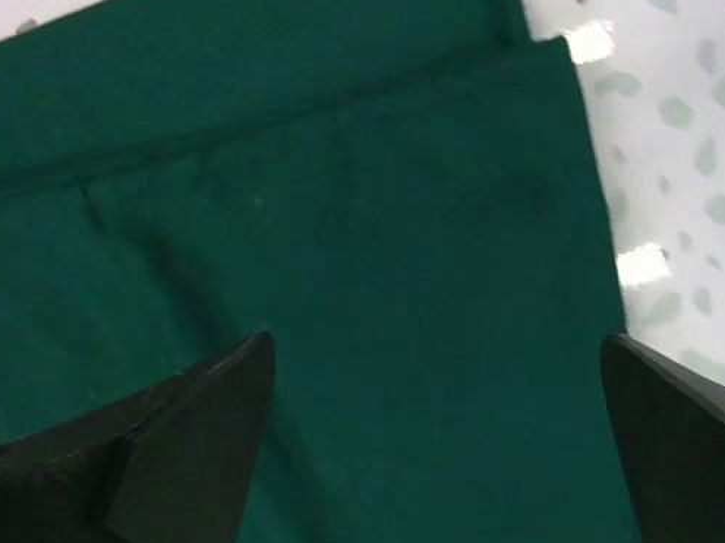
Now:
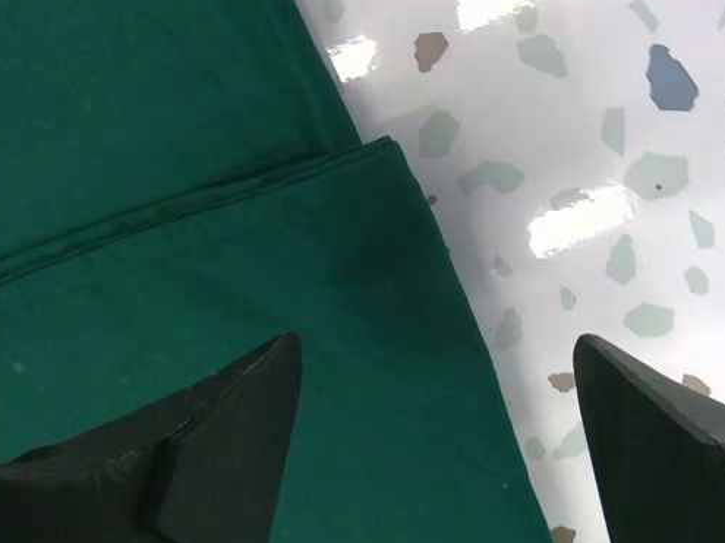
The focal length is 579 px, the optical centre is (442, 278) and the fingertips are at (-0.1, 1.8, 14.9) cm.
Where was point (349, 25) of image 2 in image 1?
out of view
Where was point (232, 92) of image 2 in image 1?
[451, 4]
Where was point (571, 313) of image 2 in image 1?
[666, 198]
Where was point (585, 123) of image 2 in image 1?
[687, 49]
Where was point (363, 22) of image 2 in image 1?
out of view
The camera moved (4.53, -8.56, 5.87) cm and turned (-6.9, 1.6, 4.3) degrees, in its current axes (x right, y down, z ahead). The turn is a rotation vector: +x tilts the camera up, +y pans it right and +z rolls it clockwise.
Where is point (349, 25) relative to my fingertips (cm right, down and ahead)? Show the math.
Same point in image 1: out of view, so can't triangulate
Estimated depth ≈ 15.5 cm
Right of the camera = (x − centre x) × depth / focal length = (349 − 442) × 15.5 / 579 = -2.5 cm
Down from the camera = (y − centre y) × depth / focal length = (25 − 278) × 15.5 / 579 = -6.8 cm
Offset = (right, down, depth) − fingertips = (-2.5, -6.8, 15.5) − (-0.1, 1.8, 14.9) = (-2.4, -8.6, 0.6) cm
Between the fingers? no
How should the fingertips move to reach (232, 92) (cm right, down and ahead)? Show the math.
Same point in image 1: (451, 4)
Lens distortion: small
With the camera's turn undone = (451, 4) rotated by (6.9, -1.6, -4.3) degrees = (410, -86)
Shift in x = 410 − 232 = 178 px
Pixels from centre = 410 − 442 = -32 px
Depth = (focal length × move right − pixels from centre × move ahead) / shift = (579 × 4.53 − (-32) × 5.87) / 178 = (2622.87 − (-187.84)) / 178 = 2810.71 / 178 = 15.8 cm
Right of the camera = (x − centre x) × depth / focal length = (232 − 442) × 15.8 / 579 = -5.7 cm
Down from the camera = (y − centre y) × depth / focal length = (92 − 278) × 15.8 / 579 = -5.1 cm
Offset = (right, down, depth) − fingertips = (-5.7, -5.1, 15.8) − (-0.1, 1.8, 14.9) = (-5.6, -6.9, 0.9) cm
Between the fingers? no
